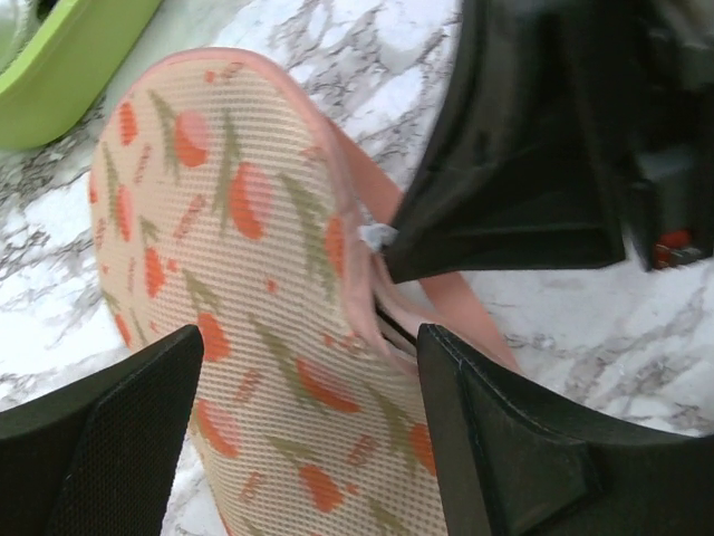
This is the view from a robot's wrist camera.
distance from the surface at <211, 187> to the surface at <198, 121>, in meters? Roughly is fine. 0.03 meters
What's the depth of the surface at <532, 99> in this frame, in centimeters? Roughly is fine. 10 centimeters
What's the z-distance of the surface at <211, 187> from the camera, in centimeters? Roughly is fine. 19 centimeters
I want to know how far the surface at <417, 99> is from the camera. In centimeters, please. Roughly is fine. 32 centimeters
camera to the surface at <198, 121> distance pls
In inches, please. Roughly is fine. 8 inches
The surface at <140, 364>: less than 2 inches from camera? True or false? false
